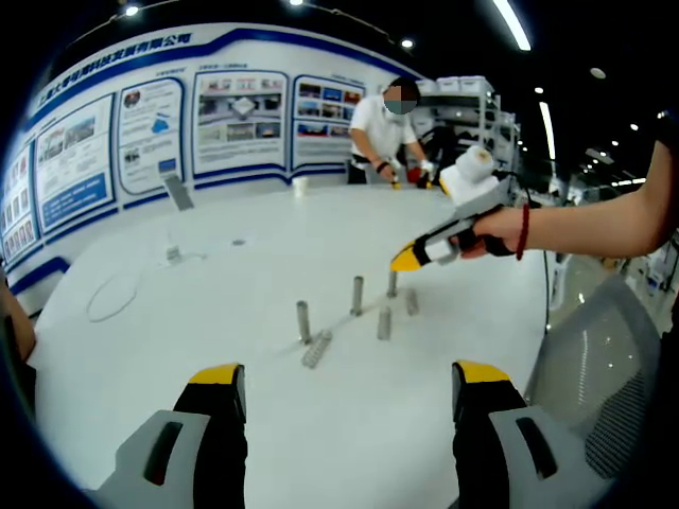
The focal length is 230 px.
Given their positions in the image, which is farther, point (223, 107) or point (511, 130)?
point (511, 130)

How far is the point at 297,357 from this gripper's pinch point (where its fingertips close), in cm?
14.1

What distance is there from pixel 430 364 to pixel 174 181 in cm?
153.8

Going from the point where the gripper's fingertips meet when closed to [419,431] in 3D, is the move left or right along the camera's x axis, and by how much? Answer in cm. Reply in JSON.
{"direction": "right", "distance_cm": 6.5}

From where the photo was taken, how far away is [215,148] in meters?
1.65

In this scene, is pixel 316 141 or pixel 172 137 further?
pixel 316 141

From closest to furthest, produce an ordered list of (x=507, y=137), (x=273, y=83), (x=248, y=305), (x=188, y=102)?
(x=248, y=305), (x=188, y=102), (x=273, y=83), (x=507, y=137)

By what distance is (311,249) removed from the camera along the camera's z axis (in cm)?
48.9

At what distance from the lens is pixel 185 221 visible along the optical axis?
68.7 cm

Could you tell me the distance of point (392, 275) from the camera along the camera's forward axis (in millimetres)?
332

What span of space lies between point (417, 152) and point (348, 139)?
126.4 cm

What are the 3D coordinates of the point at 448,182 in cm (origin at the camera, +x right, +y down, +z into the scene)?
(12.1, -9.0, 23.3)

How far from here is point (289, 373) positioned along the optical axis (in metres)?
0.21

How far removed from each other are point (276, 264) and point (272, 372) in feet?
0.81

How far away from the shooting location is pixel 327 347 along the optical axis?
25.1 centimetres

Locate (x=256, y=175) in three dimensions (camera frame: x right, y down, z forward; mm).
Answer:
(-891, -850, 2028)

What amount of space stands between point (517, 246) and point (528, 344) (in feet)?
0.52

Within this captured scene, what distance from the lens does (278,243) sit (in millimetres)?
514

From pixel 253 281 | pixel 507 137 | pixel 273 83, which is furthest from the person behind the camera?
pixel 507 137

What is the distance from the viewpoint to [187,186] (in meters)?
1.63

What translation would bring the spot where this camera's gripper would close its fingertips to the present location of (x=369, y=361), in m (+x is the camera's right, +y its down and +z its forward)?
(0.024, 0.055, 0.119)

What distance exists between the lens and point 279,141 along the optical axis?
2.01 metres

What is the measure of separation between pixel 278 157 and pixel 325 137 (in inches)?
23.80

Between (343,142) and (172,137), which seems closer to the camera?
(172,137)

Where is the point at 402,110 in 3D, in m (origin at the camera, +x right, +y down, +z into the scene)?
(0.385, -0.997, 1.230)

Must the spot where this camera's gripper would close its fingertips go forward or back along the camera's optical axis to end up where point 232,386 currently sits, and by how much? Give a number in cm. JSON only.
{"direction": "back", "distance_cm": 3.8}

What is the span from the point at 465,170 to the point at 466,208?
0.04 metres
